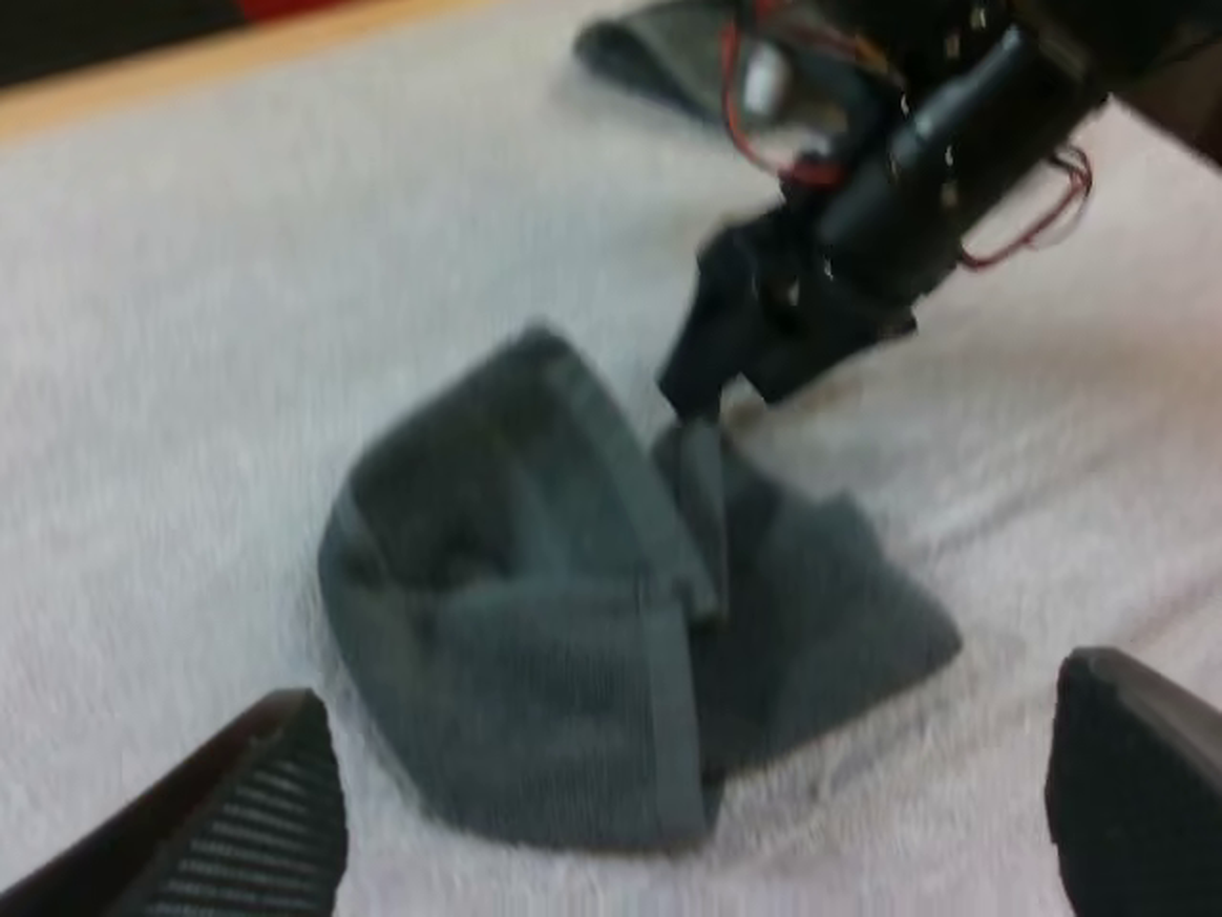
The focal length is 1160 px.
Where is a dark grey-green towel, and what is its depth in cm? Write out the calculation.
Location: (583, 629)
Edge pixels: (453, 386), (730, 771)
Apparent size = √((730 - 453)² + (771 - 386)²) = 474 px
Real size ≈ 18.4 cm
Depth = focal length × real size / apparent size = 1160 × 18.4 / 474 = 45.0 cm
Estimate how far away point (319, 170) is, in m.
0.604
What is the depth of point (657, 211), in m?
0.612
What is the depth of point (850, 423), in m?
0.529
